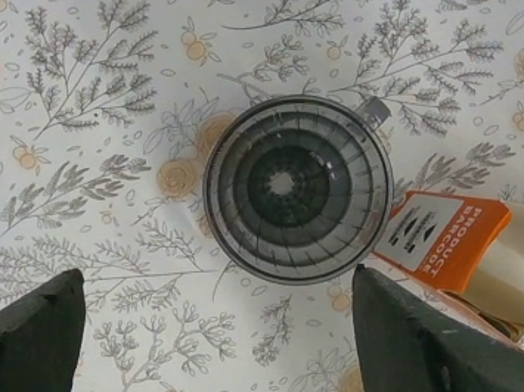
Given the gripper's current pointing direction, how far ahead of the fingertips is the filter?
Around 190 mm to go.

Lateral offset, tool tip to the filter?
Looks like 53 mm to the right.

